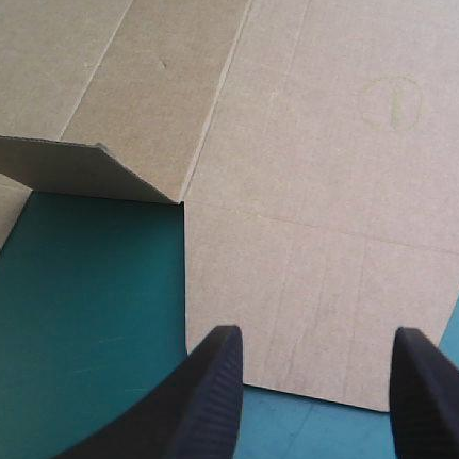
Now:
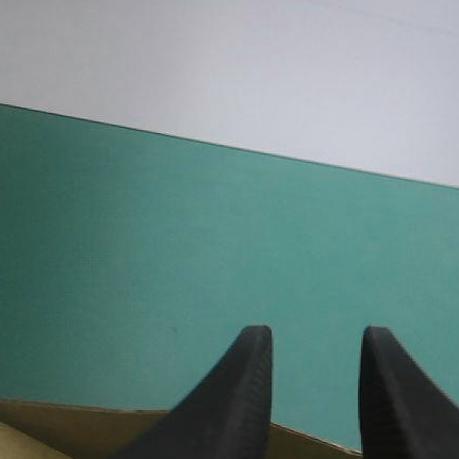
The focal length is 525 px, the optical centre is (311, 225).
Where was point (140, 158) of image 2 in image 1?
out of view
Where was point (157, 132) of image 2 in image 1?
out of view
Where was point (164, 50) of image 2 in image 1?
out of view
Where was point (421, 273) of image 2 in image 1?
out of view
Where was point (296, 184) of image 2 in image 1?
out of view
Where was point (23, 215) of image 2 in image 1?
out of view
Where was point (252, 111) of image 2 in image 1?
out of view
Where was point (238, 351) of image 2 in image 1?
on the gripper
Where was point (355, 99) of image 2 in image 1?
out of view
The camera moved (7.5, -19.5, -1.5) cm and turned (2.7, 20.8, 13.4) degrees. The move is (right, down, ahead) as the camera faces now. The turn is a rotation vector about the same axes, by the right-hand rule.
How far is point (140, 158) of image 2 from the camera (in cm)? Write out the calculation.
Match in image 1: out of view, so can't triangulate
Estimated depth ≈ 52.8 cm
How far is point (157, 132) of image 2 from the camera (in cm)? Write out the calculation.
Match in image 1: out of view, so can't triangulate
Estimated depth ≈ 54.6 cm
